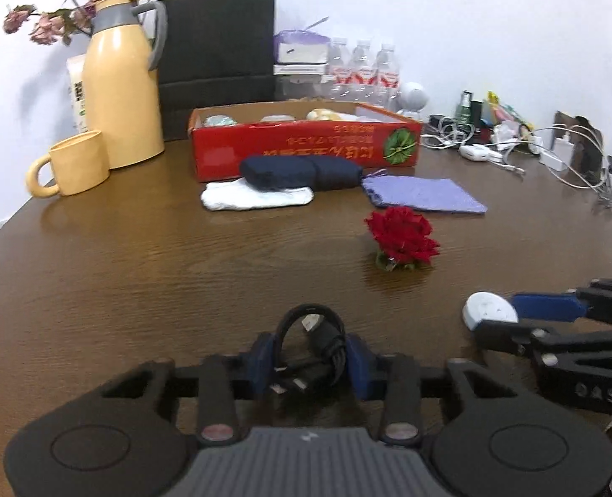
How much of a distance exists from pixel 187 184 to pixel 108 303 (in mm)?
214

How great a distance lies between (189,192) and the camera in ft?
1.123

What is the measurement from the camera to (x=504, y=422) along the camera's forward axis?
51mm

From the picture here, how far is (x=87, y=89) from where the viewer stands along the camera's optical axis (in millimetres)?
358

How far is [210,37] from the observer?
0.492m

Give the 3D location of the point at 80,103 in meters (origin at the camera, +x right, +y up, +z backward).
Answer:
(-0.429, 0.282, -0.431)

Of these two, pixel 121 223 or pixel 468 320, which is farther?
pixel 121 223

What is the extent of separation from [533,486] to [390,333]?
0.477 ft

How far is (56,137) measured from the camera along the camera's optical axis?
1.899 ft

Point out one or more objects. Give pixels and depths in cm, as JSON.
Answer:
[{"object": "wooden table", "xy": [145, 278], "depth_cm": 21.3}, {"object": "white cloth", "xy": [249, 198], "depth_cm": 30.6}, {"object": "navy pouch", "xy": [299, 172], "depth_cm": 31.7}, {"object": "purple pouch", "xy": [427, 194], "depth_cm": 34.6}, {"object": "yellow mug", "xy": [73, 165], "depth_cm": 33.9}, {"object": "red cardboard box", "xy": [305, 147], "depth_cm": 38.2}]

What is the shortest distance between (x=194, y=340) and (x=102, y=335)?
0.067m

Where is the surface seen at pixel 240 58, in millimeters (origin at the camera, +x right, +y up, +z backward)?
(-130, 379, -528)

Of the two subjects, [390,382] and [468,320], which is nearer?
[390,382]

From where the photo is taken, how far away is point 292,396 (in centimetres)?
13.6

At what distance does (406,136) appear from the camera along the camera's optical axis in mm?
413

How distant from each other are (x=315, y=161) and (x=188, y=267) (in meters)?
0.185

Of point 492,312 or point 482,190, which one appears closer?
point 492,312

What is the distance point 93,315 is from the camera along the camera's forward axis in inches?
7.00
